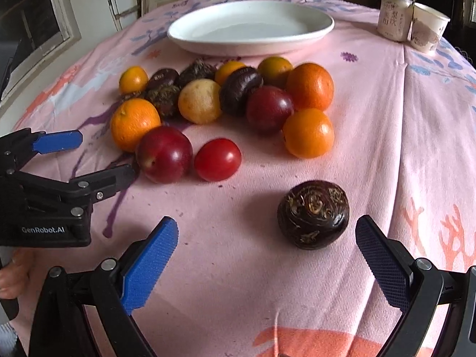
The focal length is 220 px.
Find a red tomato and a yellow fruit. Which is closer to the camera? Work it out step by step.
Red tomato: at (218, 159), depth ~ 13.8 cm
Yellow fruit: at (200, 101), depth ~ 17.2 cm
Comparison: 13.8 < 17.2
Answer: red tomato
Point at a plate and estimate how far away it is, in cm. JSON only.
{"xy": [250, 26], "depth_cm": 33.8}
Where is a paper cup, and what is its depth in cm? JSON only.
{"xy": [428, 27], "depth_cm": 25.7}
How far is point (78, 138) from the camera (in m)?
0.167
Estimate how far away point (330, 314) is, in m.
0.092
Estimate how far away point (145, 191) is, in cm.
14.7
